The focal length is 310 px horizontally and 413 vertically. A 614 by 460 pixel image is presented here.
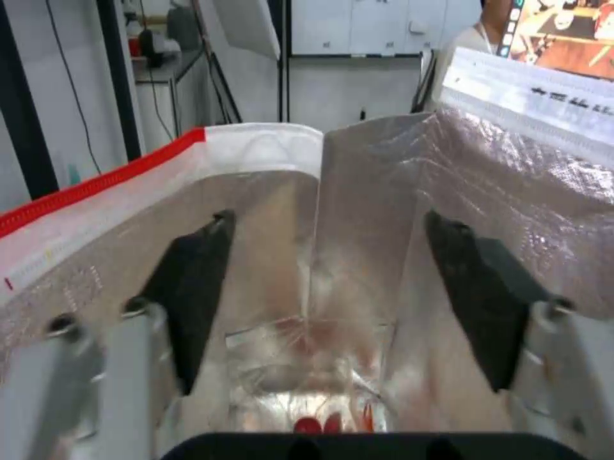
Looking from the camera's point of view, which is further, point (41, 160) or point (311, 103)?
point (311, 103)

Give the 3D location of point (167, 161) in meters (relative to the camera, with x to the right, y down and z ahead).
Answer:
(-0.099, -0.039, 0.219)

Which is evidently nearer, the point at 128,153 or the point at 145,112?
the point at 128,153

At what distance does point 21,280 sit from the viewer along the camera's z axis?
163 millimetres

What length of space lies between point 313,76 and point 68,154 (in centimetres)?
213.9

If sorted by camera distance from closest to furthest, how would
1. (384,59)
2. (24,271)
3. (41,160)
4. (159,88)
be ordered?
(24,271), (41,160), (159,88), (384,59)

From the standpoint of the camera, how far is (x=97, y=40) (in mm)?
1111

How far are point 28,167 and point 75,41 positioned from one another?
0.488 metres

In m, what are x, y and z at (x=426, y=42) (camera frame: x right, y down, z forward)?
(0.983, -1.196, 2.571)

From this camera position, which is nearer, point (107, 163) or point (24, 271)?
point (24, 271)

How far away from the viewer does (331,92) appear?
9.288 feet

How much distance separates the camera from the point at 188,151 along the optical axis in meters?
0.230

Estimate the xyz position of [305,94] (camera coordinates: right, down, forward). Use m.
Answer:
(-0.023, -0.945, 2.816)

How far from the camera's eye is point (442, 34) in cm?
256.8

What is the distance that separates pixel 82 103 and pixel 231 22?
2.778 feet

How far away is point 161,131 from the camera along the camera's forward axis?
5.329 ft

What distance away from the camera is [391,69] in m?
2.806

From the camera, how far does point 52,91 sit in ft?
2.941

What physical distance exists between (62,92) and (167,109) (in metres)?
0.682

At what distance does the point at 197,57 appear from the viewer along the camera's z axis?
2120 millimetres

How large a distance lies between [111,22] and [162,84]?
494 mm

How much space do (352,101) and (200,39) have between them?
136.4cm

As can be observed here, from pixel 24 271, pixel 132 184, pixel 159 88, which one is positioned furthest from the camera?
pixel 159 88
